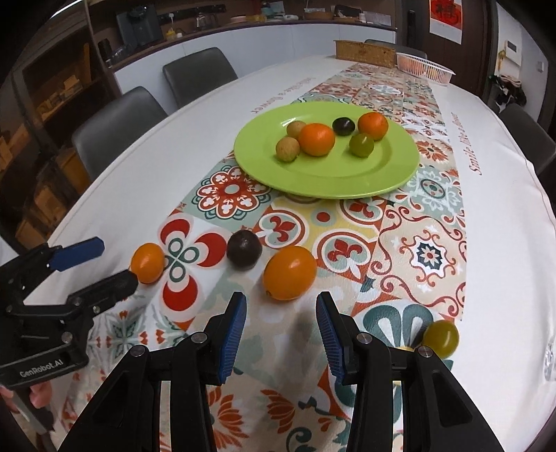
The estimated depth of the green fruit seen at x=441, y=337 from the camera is 3.7 inches.
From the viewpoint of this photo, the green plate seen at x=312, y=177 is 7.7 inches away.
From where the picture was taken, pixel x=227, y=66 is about 32.9 inches away.
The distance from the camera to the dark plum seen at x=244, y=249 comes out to 5.9 inches.
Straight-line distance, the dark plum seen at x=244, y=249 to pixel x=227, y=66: 46.5 inches.
